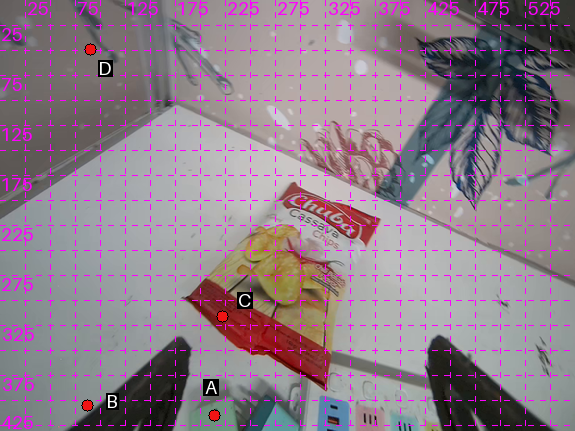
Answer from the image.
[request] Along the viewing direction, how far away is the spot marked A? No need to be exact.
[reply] 0.24 metres
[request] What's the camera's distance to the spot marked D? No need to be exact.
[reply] 0.42 metres
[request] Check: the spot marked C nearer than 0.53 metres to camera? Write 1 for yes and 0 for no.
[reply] 1
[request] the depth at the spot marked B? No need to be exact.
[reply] 0.24 metres
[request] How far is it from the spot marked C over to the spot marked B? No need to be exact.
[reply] 0.13 metres
